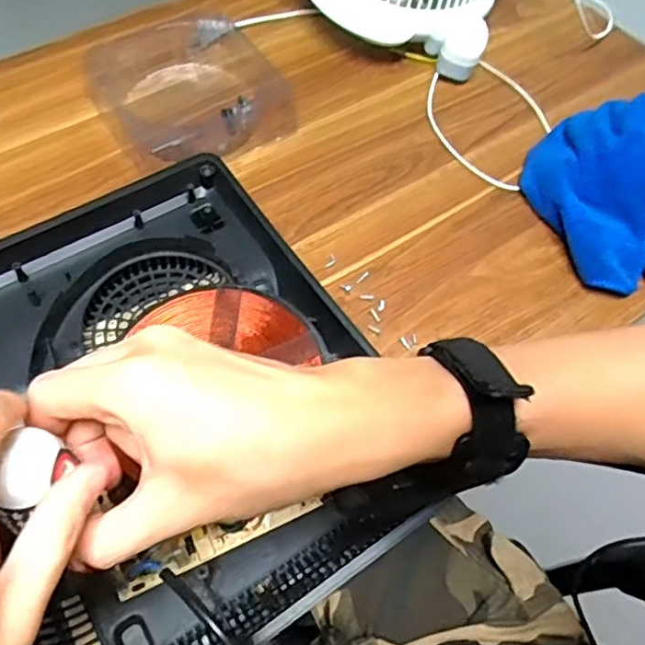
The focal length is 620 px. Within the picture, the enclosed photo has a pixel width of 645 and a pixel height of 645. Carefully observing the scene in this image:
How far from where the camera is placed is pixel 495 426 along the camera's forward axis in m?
0.266

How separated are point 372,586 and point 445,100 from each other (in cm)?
52.5

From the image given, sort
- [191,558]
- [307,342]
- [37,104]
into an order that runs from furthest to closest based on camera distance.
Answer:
1. [37,104]
2. [307,342]
3. [191,558]

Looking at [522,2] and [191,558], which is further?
[522,2]

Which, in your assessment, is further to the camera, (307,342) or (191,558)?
(307,342)

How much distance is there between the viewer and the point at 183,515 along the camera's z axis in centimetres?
24.2

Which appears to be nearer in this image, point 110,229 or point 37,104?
point 110,229

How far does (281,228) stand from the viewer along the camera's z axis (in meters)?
0.566

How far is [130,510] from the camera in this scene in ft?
0.794

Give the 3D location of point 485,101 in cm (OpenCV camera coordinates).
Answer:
(18.3, -25.0, 69.1)

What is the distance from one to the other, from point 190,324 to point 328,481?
222 mm

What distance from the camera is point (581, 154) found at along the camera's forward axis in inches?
22.55

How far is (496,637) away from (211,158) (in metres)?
0.472

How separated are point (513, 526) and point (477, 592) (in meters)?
0.162

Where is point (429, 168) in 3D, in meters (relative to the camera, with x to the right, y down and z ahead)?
(0.107, -0.156, 0.621)

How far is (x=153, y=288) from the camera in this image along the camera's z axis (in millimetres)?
502

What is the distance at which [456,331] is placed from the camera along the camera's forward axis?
528 mm

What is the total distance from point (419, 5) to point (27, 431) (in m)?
0.616

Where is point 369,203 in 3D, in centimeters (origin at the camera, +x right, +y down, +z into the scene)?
(4.5, -11.5, 59.2)

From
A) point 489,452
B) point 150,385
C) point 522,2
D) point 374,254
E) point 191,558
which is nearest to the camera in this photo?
point 150,385

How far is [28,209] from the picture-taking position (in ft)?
1.801

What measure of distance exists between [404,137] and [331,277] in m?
0.201

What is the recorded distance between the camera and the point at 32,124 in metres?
0.605
